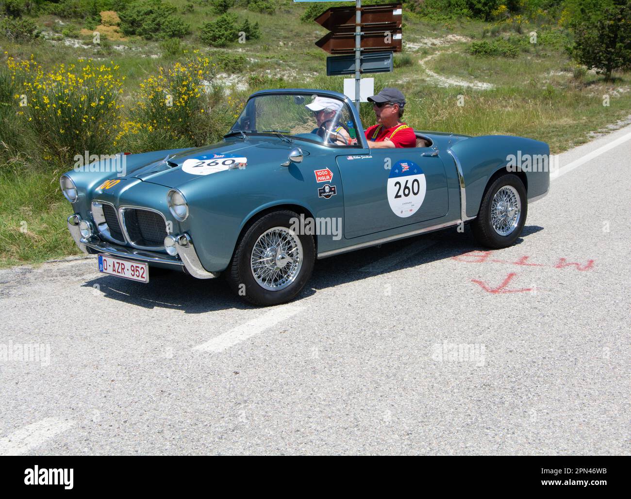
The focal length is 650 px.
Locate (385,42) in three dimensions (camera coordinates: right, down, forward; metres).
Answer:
(1.10, -3.26, 10.22)

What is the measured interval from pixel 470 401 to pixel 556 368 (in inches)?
26.0

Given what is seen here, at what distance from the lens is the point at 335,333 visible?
4191 mm

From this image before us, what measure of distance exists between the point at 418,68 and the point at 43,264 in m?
33.0

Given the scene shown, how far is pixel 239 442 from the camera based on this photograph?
2902 millimetres

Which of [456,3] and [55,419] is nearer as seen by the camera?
[55,419]

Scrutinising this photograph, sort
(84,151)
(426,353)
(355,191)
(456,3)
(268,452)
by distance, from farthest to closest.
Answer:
(456,3) → (84,151) → (355,191) → (426,353) → (268,452)

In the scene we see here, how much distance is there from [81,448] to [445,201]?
3.82 metres

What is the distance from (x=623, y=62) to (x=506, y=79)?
260 inches

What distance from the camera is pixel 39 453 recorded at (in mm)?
2832

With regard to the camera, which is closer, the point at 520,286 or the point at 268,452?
the point at 268,452

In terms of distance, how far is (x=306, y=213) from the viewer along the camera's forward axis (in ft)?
15.8

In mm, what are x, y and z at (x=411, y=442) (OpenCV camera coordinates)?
(430, 859, 2895)

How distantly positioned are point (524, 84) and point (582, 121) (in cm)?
1382

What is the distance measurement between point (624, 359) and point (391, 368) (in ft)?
4.41

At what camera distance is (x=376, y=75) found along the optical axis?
3072 centimetres

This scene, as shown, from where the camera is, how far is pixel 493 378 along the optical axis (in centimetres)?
352

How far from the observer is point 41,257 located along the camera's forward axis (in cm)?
627

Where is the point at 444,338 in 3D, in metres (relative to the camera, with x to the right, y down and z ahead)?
(0.81, 0.56, 4.08)

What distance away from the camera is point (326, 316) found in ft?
14.8

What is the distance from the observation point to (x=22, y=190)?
788cm

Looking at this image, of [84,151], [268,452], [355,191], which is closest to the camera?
[268,452]
